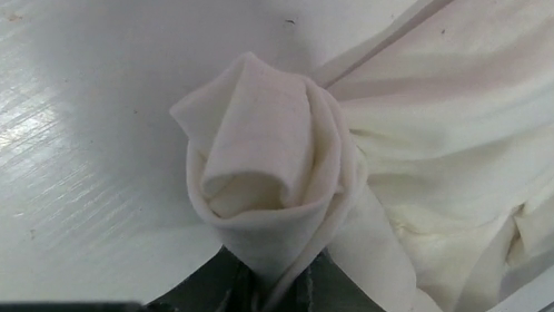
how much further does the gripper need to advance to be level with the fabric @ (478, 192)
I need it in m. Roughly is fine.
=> Approx. 0.02 m.
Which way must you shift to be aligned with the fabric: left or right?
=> Right, I think.
